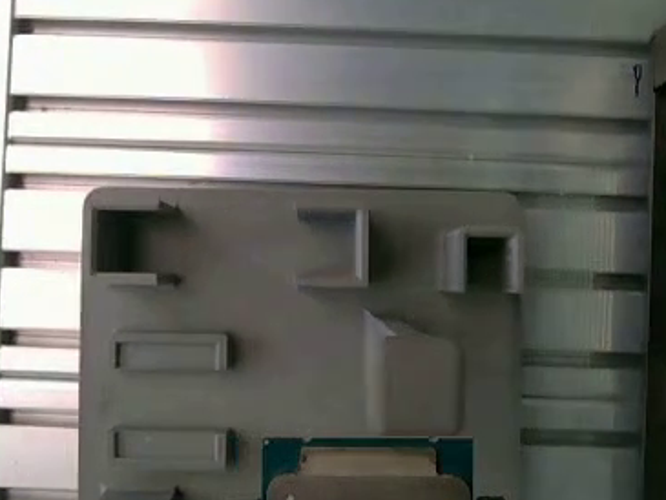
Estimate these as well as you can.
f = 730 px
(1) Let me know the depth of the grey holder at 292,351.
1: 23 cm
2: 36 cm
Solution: 2: 36 cm
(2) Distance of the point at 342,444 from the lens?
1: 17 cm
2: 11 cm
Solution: 1: 17 cm
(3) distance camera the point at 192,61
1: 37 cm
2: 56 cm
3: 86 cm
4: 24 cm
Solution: 1: 37 cm
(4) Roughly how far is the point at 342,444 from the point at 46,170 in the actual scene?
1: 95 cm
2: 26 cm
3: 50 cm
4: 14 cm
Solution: 2: 26 cm
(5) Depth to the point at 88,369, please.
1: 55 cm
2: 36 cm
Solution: 2: 36 cm
